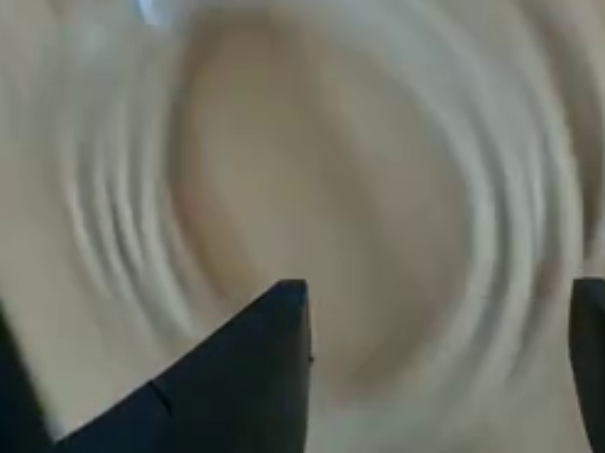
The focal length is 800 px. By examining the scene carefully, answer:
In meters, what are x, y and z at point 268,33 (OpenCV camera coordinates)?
(-0.009, -0.053, 0.216)

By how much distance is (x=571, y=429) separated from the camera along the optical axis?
7.49 inches

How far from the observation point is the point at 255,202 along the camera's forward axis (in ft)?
0.741

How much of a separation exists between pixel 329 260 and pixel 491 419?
0.059 meters

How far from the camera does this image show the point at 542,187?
0.185 metres

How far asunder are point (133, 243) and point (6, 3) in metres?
0.088

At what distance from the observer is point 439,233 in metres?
0.200

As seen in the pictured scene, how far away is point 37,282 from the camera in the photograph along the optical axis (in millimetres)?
272

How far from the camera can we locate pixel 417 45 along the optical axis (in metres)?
0.195

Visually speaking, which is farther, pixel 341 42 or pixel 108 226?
pixel 108 226

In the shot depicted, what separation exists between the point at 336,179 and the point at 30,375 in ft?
0.445

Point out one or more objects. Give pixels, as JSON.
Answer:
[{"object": "beige ring", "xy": [336, 170]}]

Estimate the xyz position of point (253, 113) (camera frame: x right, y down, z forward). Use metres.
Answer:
(-0.013, -0.031, 0.222)

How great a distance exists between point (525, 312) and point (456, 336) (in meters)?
0.019

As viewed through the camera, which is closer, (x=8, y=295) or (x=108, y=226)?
(x=108, y=226)

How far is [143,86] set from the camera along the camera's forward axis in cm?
23.9

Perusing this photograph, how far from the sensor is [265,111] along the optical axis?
220 millimetres

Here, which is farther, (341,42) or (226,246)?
(226,246)
